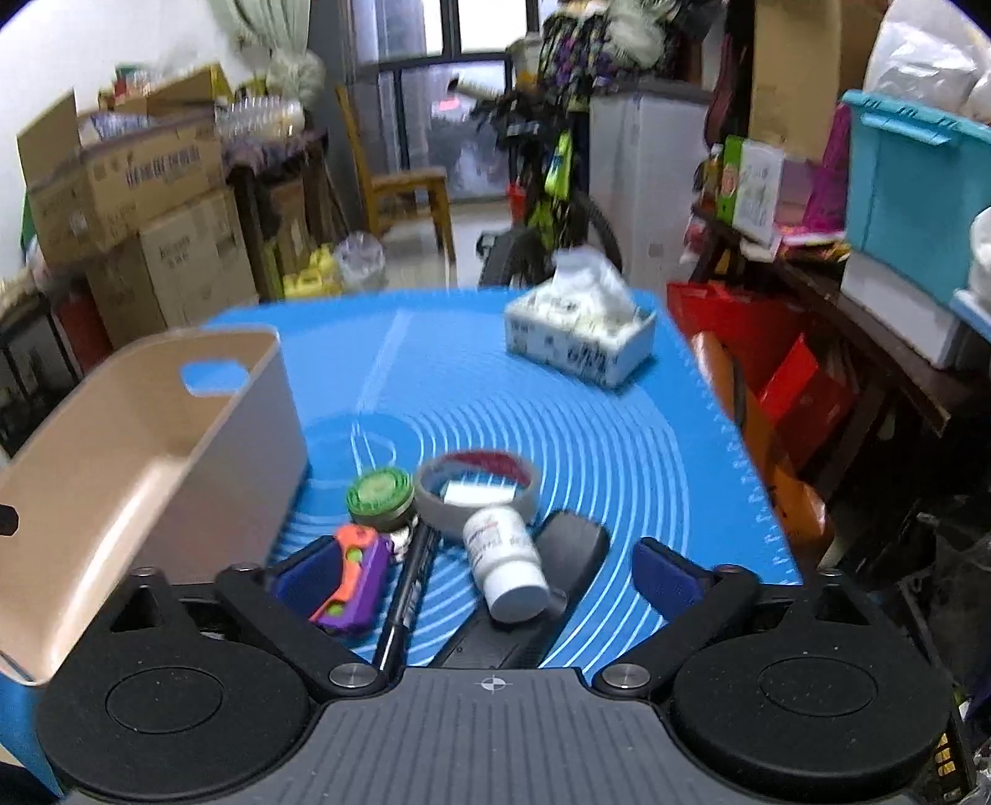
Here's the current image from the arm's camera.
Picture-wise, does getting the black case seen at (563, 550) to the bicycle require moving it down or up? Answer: up
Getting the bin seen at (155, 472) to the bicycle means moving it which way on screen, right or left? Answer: right
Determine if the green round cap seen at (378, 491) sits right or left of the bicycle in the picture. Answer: left
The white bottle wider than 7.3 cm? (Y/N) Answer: N
